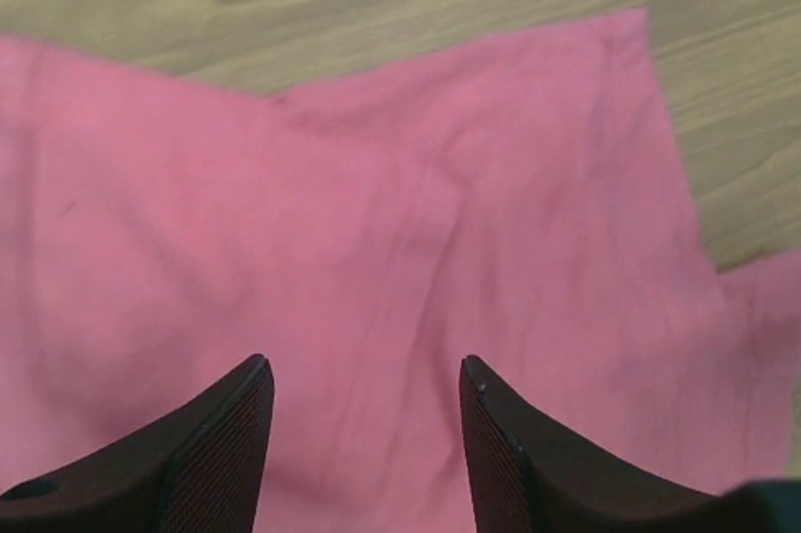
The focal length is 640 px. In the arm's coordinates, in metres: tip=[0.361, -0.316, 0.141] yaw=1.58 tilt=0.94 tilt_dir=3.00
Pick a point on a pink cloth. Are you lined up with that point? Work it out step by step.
Pink cloth: at (93, 233)
Spot straight below the gripper: (321, 341)
Gap right in the picture: about -0.091 m
Gap up in the picture: about 0.045 m
Picture right, in the arm's axes = (cos(yaw), sin(yaw)) = (cos(1.58), sin(1.58)) = (-0.009, 1.000)
Picture up, in the arm's axes = (-sin(yaw), cos(yaw)) = (-1.000, -0.009)
Move = gap right * picture right + gap up * picture up = -0.091 * (-0.009, 1.000) + 0.045 * (-1.000, -0.009) = (-0.044, -0.091) m
Target = tip + move = (0.361, -0.316) + (-0.044, -0.091) = (0.317, -0.407) m
Length of the move = sqrt((-0.044)^2 + (-0.091)^2) = 0.101 m
Lined up (within 0.02 m)? 0.101 >= 0.02, so no
